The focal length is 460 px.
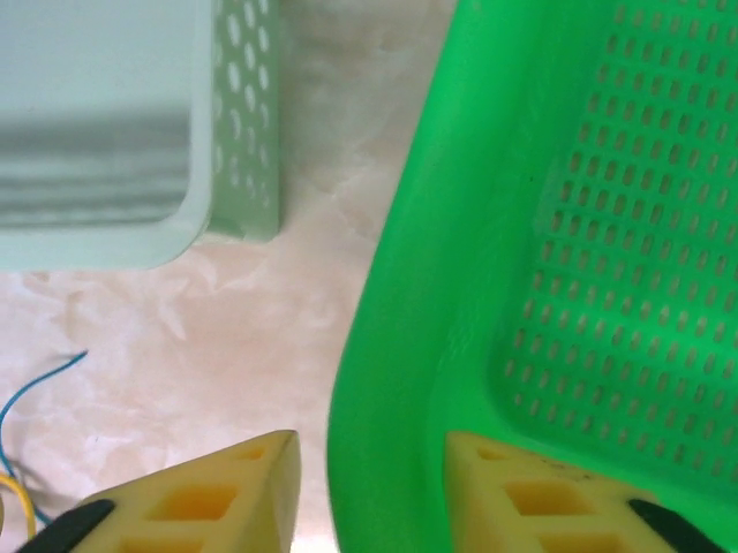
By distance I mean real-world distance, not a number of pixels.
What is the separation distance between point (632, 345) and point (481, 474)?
12.3 cm

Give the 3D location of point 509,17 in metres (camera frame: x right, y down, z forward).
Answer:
(0.026, -0.049, 0.083)

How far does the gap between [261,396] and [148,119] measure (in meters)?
0.128

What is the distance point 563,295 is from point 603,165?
2.02 inches

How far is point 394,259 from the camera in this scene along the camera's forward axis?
8.3 cm

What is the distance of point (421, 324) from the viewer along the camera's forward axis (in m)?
0.086

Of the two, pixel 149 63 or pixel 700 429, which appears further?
pixel 149 63

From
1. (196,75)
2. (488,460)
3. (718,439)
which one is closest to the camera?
(488,460)

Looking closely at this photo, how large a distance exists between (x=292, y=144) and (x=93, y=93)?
0.093 meters

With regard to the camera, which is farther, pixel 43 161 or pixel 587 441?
pixel 43 161

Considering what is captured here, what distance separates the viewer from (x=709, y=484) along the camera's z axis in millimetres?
161

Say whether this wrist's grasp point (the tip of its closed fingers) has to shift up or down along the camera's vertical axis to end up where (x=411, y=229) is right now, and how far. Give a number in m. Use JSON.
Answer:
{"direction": "up", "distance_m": 0.045}

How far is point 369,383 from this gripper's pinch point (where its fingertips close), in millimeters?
19

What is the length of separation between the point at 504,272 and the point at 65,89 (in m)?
0.205

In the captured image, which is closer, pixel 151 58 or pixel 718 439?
pixel 718 439

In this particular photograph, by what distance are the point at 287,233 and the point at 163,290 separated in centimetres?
6.0

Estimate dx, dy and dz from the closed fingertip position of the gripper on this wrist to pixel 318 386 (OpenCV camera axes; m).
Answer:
(-0.021, 0.007, 0.090)

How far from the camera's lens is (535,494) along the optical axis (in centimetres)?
7.1

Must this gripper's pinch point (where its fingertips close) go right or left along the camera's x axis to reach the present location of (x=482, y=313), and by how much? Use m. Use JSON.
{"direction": "right", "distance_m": 0.041}

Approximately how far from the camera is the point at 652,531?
0.057 m

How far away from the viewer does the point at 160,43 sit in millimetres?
194

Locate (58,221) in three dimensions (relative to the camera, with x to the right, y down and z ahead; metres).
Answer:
(-0.137, -0.026, 0.197)

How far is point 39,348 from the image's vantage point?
19.9cm

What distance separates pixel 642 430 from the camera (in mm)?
164

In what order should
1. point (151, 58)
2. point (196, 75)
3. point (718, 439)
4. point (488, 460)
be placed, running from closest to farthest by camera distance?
point (488, 460) < point (196, 75) < point (718, 439) < point (151, 58)

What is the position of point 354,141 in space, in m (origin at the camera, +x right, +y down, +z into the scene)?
(-0.006, -0.057, 0.186)

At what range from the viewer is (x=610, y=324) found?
16.7cm
